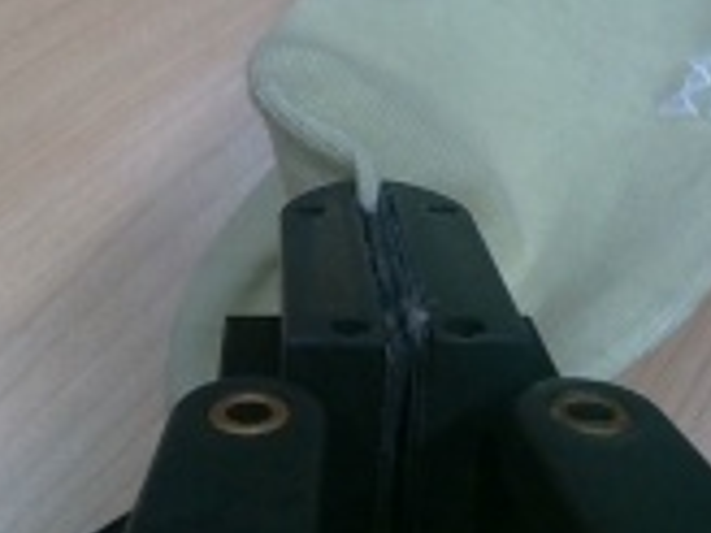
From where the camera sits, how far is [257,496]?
64mm

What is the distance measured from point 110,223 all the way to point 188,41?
0.056 meters

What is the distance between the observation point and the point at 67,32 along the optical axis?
0.779 feet

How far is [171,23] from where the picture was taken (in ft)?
0.795

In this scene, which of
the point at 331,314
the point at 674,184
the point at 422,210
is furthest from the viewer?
the point at 674,184

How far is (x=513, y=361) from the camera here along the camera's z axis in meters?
0.082

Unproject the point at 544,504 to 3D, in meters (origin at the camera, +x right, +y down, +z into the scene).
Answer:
(0.013, 0.017, 0.070)

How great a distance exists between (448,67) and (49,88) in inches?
5.32

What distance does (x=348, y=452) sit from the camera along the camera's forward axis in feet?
0.268

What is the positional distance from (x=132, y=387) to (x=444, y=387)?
0.427 feet

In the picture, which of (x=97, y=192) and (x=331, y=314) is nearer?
(x=331, y=314)

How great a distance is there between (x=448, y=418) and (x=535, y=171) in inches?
2.07

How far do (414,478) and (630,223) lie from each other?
58 millimetres

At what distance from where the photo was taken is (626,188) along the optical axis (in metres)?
0.127

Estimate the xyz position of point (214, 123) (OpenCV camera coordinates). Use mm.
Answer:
(-35, -35, 229)

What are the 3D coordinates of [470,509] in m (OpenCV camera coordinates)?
(0.010, 0.021, 0.083)

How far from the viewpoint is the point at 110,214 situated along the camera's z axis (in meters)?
0.216

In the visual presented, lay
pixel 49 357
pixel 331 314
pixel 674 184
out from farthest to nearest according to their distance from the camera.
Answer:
1. pixel 49 357
2. pixel 674 184
3. pixel 331 314

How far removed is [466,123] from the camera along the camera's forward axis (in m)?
0.126

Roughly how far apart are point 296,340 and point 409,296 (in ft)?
0.046

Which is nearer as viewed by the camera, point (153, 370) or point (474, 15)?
point (474, 15)

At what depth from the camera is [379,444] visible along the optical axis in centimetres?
8.2

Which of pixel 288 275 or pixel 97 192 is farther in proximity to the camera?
pixel 97 192
